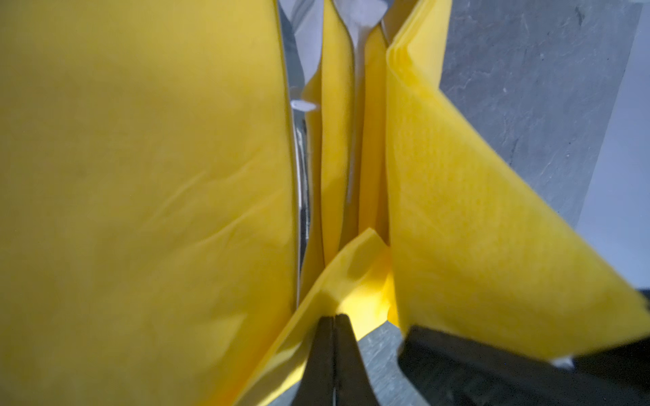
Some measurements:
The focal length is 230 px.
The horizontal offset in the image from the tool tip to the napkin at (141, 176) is 5 centimeters left.
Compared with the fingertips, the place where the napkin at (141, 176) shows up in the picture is higher.
